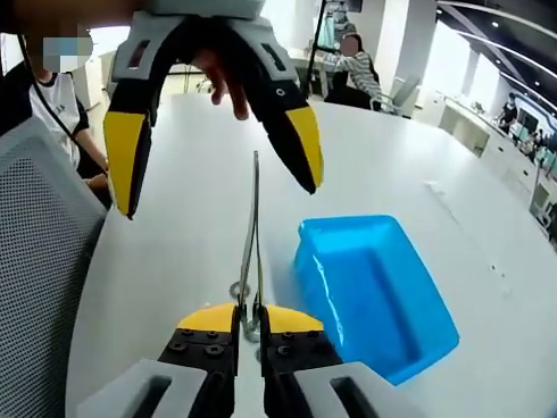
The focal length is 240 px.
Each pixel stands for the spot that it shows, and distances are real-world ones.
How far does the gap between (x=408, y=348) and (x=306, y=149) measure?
8.60 inches

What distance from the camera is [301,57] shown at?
198.1cm

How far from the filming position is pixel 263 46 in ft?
0.425

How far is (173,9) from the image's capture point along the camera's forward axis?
9.8 cm

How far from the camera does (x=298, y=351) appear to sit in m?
0.070

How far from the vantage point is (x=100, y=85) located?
2372mm

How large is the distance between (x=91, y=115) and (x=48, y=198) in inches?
118.76

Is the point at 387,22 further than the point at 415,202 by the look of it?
Yes

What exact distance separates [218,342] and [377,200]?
351 mm

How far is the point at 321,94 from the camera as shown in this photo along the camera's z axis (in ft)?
7.165

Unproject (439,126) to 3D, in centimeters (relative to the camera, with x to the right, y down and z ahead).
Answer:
(204.5, -98.3, 238.8)

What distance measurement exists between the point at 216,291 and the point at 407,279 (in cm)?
19.6

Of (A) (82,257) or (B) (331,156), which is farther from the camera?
(B) (331,156)

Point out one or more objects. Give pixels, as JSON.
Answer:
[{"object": "tweezers", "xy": [254, 226]}]

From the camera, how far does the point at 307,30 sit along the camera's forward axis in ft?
10.099

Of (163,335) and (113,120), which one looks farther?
(163,335)

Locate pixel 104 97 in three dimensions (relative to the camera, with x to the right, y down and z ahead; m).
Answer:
(-2.543, -1.655, 2.572)

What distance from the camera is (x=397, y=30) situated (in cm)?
278.1
